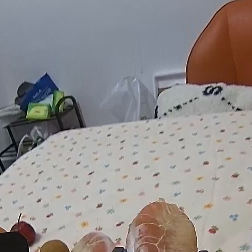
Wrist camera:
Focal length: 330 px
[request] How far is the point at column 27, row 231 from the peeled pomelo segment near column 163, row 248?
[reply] 8.3 inches.
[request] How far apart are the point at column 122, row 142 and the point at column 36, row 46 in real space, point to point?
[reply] 66.1 inches.
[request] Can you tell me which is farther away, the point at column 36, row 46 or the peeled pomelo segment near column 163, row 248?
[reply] The point at column 36, row 46.
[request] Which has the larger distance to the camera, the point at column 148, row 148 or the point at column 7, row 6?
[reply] The point at column 7, row 6.
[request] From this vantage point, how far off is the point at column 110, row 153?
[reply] 17.8 inches.
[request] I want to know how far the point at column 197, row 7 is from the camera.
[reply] 61.9 inches.
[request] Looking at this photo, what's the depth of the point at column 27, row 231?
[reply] 11.8 inches.
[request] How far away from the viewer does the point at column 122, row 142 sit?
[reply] 18.6 inches.
